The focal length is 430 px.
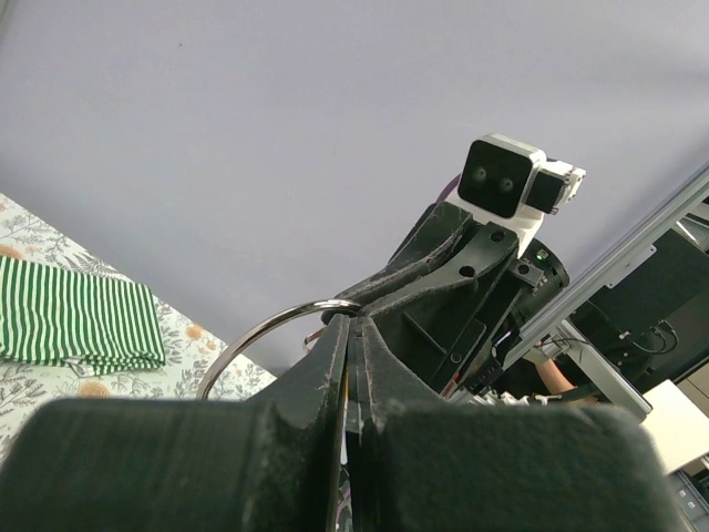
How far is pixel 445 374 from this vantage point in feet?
0.742

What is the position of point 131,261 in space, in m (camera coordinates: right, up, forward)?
(-0.430, 0.020, 0.814)

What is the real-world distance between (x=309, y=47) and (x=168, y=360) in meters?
0.541

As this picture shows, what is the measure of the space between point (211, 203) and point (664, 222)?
2.577 ft

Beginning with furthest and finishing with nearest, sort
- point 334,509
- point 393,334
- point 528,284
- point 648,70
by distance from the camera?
point 648,70 > point 528,284 > point 393,334 > point 334,509

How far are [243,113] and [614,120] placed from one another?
23.57 inches

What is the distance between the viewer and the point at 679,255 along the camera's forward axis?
820 mm

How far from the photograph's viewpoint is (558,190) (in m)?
0.251

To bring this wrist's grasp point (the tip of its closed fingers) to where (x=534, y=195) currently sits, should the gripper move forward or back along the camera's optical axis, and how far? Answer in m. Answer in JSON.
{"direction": "forward", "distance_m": 0.111}

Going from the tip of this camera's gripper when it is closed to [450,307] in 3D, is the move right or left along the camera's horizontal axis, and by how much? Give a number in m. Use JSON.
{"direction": "right", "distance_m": 0.054}

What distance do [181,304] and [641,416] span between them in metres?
0.982

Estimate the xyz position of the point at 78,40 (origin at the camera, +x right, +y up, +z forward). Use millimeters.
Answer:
(-442, 366, 673)

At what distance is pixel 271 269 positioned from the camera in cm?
81.0

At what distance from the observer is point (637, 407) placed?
0.902 metres

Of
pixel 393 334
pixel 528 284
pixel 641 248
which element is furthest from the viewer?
pixel 641 248

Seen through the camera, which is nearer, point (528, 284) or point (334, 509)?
point (334, 509)

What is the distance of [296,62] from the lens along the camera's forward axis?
0.670 meters

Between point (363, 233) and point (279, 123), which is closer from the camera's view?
point (279, 123)

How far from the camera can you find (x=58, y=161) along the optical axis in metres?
0.747

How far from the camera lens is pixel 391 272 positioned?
8.01 inches

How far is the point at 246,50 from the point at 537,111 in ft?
1.540

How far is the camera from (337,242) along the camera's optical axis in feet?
2.571

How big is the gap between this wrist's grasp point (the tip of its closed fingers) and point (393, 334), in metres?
0.055

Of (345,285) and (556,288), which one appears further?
(345,285)

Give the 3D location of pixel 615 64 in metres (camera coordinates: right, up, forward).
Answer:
(0.394, 0.315, 0.649)

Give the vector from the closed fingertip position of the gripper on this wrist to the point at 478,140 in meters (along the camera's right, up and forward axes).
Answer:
(0.077, 0.099, 0.112)

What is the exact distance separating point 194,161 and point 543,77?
1.917ft
